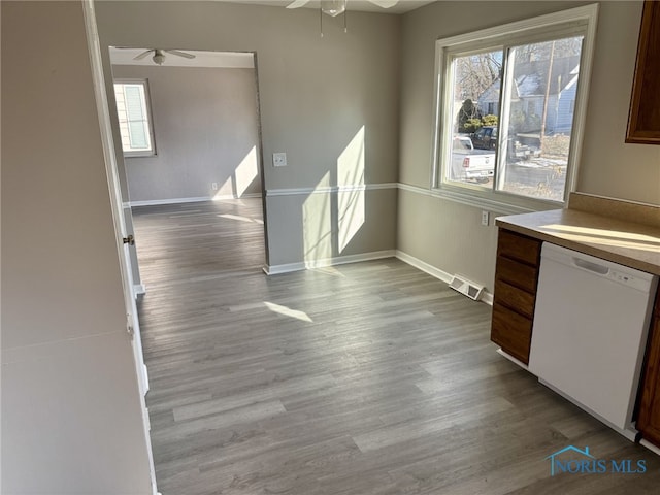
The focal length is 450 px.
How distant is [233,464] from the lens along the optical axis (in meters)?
2.08

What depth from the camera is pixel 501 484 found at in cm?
196

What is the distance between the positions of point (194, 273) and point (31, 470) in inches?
132

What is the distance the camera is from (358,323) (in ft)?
11.6

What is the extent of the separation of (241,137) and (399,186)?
186 inches

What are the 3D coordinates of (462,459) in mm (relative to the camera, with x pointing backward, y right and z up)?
(-2098, 618, -988)

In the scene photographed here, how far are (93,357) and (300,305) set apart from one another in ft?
8.24

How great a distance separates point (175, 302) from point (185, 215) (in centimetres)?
384

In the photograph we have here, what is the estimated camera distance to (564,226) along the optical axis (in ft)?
8.31

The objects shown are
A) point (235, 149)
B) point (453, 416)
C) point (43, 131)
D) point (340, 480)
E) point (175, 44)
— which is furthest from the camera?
point (235, 149)

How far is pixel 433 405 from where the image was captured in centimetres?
249

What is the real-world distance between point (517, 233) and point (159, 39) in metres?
3.24

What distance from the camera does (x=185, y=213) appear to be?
761 cm

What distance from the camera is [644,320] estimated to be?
1982 millimetres

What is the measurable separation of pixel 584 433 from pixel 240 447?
1717 mm

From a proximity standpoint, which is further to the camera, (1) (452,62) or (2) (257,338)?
(1) (452,62)

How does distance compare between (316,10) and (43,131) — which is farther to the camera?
(316,10)

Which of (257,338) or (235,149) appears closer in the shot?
(257,338)

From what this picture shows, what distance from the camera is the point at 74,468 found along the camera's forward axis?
4.87 ft

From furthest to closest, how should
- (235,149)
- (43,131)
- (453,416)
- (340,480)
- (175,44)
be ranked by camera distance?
(235,149) → (175,44) → (453,416) → (340,480) → (43,131)

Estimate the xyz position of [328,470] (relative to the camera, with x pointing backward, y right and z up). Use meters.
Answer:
(-2.04, -0.01, -1.01)

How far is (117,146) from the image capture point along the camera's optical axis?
12.6 ft

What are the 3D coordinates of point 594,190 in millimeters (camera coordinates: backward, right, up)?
(-2850, 1675, 363)
